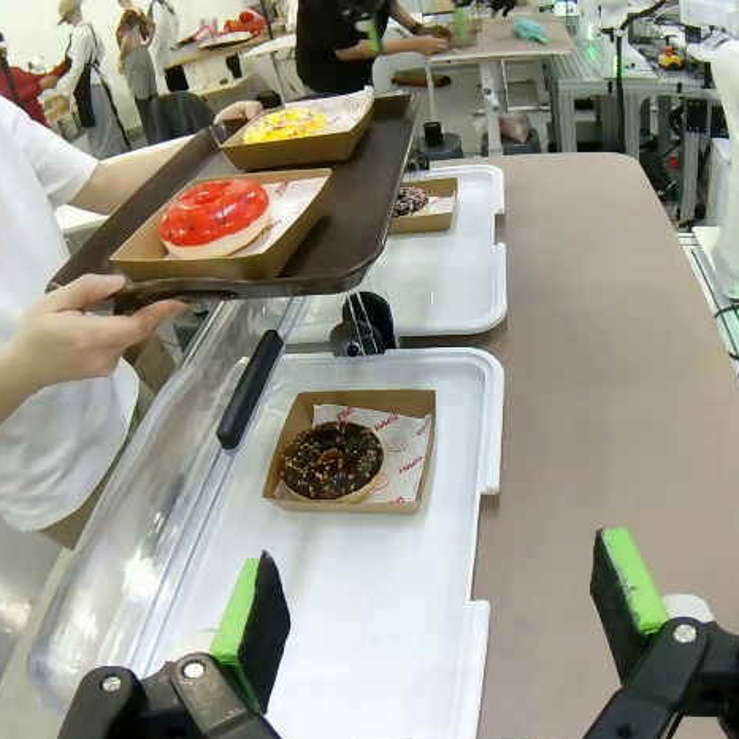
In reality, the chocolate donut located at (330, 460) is 9.3 cm wide.
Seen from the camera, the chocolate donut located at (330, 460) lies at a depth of 51.1 cm.
